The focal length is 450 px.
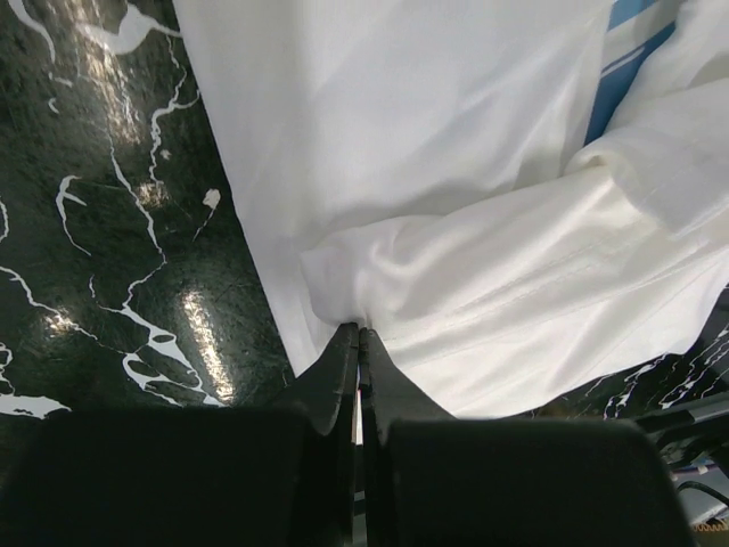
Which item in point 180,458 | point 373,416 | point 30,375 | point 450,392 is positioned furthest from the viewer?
point 450,392

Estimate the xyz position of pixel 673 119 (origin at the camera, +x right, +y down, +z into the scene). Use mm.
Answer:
(97, -50, 138)

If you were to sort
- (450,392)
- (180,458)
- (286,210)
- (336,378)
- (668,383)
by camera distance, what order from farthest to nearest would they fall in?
(668,383)
(450,392)
(286,210)
(336,378)
(180,458)

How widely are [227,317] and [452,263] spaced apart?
8.8cm

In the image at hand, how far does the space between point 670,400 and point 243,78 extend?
41.0 centimetres

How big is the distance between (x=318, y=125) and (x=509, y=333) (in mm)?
111

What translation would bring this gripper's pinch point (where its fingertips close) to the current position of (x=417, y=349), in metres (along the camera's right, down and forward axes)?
(0.022, 0.008, 0.021)

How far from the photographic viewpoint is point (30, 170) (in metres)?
0.12

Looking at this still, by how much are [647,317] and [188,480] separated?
23.9 cm

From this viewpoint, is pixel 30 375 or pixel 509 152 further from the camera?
pixel 30 375

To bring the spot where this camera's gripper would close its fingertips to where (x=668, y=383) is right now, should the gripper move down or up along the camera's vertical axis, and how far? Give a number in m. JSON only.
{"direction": "down", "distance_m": 0.062}

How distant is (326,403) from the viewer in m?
0.08

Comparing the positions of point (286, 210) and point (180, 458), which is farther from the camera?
point (286, 210)

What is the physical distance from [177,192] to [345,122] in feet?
0.18

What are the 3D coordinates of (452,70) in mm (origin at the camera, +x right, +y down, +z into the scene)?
(24, -58, 124)

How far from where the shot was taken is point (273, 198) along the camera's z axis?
139mm

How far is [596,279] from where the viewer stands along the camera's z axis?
0.18 meters

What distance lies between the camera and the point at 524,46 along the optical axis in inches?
4.86

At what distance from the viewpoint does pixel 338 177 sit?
0.14m

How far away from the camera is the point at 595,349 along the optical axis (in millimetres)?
224

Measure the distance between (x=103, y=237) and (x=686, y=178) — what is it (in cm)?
17.7

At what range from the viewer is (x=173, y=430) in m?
0.03

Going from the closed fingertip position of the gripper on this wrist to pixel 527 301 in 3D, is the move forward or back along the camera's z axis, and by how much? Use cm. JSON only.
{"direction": "forward", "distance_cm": 2.5}

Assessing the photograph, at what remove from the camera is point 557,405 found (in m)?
0.31

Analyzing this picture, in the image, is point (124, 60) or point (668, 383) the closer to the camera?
point (124, 60)

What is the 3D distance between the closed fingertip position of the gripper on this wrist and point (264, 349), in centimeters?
5.9

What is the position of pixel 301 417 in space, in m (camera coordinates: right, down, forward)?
(-0.006, 0.012, 0.039)
